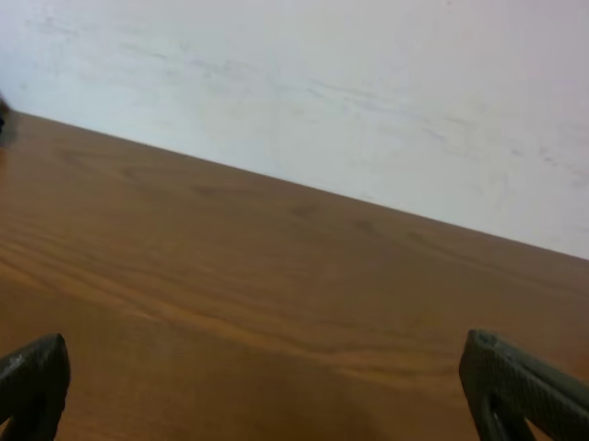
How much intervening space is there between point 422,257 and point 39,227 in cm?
44.6

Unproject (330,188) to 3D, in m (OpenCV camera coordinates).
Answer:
(0.055, -0.050, 0.624)

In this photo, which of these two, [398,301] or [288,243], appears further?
[288,243]

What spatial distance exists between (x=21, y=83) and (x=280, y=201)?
1.487 feet

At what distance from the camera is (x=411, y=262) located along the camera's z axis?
504mm

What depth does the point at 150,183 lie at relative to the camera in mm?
515

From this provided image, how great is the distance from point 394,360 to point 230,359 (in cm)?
14.4

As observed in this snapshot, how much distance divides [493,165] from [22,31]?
0.714 metres

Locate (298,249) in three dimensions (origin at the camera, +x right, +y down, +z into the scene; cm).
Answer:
(0.4, 3.4, 46.8)

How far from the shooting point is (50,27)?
0.546m

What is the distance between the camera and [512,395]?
7.8cm

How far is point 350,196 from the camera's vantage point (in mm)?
628

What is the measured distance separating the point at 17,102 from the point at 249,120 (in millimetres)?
385

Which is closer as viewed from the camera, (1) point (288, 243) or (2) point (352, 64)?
(1) point (288, 243)

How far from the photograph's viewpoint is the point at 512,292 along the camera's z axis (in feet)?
1.649

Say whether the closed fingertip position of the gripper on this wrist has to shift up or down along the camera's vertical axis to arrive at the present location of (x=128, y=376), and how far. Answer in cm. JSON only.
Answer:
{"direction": "down", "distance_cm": 7.6}

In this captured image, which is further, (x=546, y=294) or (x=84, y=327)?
(x=546, y=294)

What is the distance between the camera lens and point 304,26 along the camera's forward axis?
521 mm

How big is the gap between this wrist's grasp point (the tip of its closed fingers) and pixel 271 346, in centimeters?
24.6

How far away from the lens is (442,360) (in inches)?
14.49

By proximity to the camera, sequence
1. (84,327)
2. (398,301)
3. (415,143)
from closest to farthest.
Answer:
(84,327)
(398,301)
(415,143)

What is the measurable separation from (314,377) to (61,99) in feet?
1.868

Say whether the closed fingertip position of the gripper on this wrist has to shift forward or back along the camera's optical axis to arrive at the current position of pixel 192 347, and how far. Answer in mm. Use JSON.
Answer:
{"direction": "forward", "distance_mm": 213}

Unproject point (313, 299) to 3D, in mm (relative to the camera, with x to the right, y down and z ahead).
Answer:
(18, 78, 397)

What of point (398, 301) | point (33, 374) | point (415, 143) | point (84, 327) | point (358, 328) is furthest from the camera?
point (415, 143)

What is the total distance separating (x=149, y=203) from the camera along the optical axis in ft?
1.550

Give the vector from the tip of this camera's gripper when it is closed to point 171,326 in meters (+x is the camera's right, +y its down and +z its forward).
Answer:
(-0.093, 0.052, 0.224)
